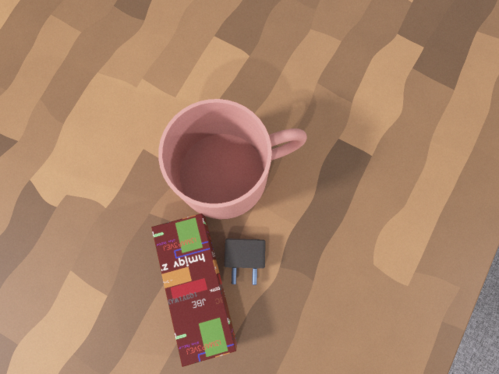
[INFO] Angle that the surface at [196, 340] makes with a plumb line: 90°
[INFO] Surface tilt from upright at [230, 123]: 0°
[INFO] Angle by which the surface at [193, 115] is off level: 90°
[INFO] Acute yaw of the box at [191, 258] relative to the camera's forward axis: 16°
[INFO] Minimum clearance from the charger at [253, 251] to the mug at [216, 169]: 2.0 cm
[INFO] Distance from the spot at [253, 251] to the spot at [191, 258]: 5.6 cm
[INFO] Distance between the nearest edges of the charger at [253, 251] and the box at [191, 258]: 0.7 cm
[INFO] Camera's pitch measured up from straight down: 12°
